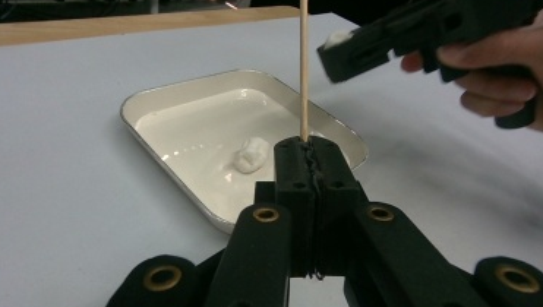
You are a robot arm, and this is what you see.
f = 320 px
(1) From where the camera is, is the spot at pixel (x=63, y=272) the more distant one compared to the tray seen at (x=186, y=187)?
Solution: Nope.
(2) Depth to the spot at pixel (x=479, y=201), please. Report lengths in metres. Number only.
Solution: 0.267
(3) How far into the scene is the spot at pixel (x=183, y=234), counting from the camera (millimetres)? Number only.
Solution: 184
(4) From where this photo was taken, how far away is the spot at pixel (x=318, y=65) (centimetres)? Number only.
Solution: 40.3
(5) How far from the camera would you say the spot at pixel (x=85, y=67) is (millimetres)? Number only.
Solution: 289
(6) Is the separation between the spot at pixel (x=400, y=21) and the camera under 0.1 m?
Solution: Nope.
